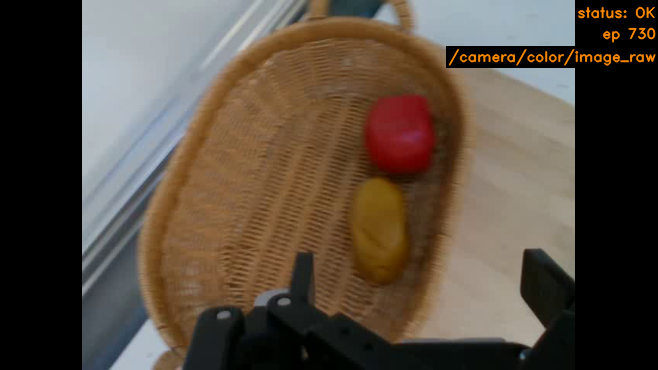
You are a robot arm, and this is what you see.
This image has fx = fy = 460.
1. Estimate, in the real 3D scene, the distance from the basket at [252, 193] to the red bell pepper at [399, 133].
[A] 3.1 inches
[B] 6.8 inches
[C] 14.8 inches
[B]
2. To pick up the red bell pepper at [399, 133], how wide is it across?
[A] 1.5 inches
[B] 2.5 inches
[B]
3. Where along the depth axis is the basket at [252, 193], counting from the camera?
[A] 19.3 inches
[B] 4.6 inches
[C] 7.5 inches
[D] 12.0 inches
[A]
